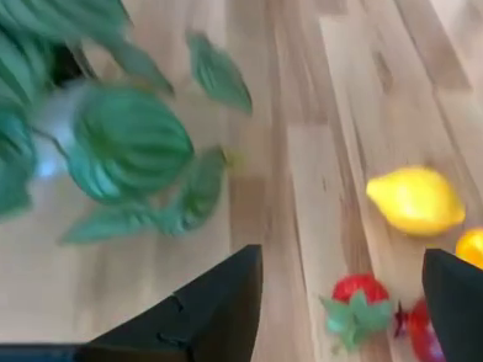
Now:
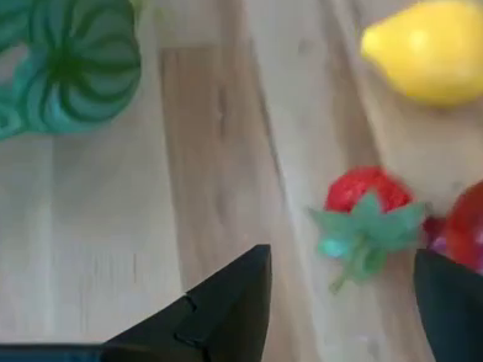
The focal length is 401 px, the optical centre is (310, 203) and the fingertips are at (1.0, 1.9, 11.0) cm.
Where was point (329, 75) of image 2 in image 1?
[342, 206]
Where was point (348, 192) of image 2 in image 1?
[347, 289]
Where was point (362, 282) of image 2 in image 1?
[352, 351]
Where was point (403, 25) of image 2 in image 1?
[392, 184]
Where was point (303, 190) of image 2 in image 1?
[317, 283]
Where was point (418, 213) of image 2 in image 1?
[391, 306]
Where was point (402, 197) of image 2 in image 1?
[381, 295]
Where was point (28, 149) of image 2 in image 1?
[142, 240]
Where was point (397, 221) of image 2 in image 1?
[376, 311]
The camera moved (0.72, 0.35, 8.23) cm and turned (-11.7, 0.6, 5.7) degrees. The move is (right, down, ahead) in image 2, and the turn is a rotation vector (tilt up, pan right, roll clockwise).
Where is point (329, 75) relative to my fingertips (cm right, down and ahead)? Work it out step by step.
In image 1: (342, 206)
Lens distortion: small
Corrected for the turn = (342, 206) rotated by (11.7, -0.6, -5.7) degrees = (334, 120)
Parallax in y = 120 - 75 = 45 px
Pixels from centre = 120 - 203 = -83 px
Depth = (focal length × move down - pixels from centre × move ahead) / parallax = (401 × 0.35 - (-83) × 8.23) / 45 = (140.35 - (-683.09)) / 45 = 823.44 / 45 = 18.3 cm
Right of the camera = (x - centre x) × depth / focal length = (329 - 310) × 18.3 / 401 = 0.9 cm
Down from the camera = (y - centre y) × depth / focal length = (75 - 203) × 18.3 / 401 = -5.8 cm
Offset = (right, down, depth) - fingertips = (0.9, -5.8, 18.3) - (1.0, 1.9, 11.0) = (-0.1, -7.7, 7.3) cm
Between the fingers? no
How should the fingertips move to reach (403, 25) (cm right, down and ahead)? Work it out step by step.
In image 1: (392, 184)
Lens distortion: small
Corrected for the turn = (392, 184) rotated by (11.7, -0.6, -5.7) degrees = (384, 92)
Parallax in y = 92 - 25 = 67 px
Pixels from centre = 92 - 203 = -111 px
Depth = (focal length × move down - pixels from centre × move ahead) / parallax = (401 × 0.35 - (-111) × 8.23) / 67 = (140.35 - (-913.53)) / 67 = 1053.88 / 67 = 15.7 cm
Right of the camera = (x - centre x) × depth / focal length = (403 - 310) × 15.7 / 401 = 3.6 cm
Down from the camera = (y - centre y) × depth / focal length = (25 - 203) × 15.7 / 401 = -7.0 cm
Offset = (right, down, depth) - fingertips = (3.6, -7.0, 15.7) - (1.0, 1.9, 11.0) = (2.6, -8.9, 4.7) cm
Between the fingers? no
